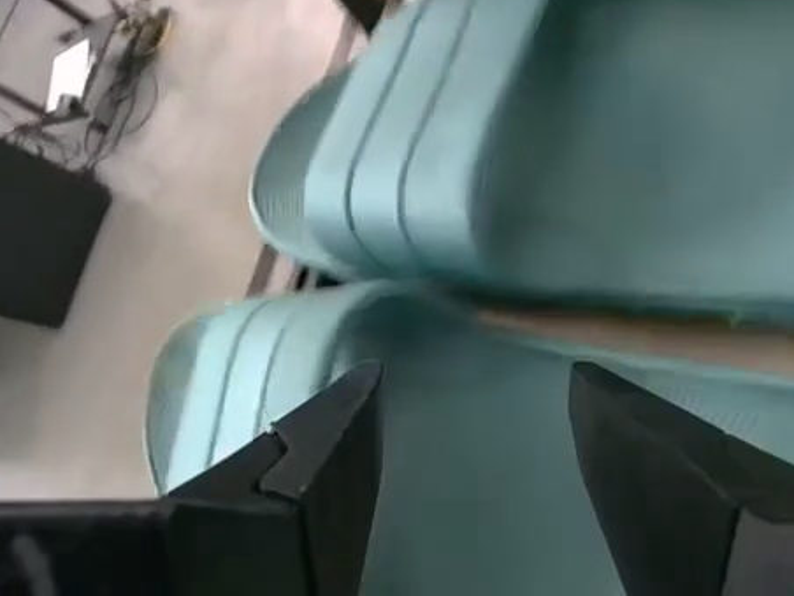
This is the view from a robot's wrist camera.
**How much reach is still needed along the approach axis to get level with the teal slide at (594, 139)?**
Roughly 0.122 m.

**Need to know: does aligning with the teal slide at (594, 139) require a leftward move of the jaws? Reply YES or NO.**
NO.

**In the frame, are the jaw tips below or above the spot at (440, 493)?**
Above.

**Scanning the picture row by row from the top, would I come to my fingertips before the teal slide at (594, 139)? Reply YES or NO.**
NO.

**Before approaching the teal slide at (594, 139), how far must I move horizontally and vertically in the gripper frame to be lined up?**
0.052 m right; 0.034 m up.

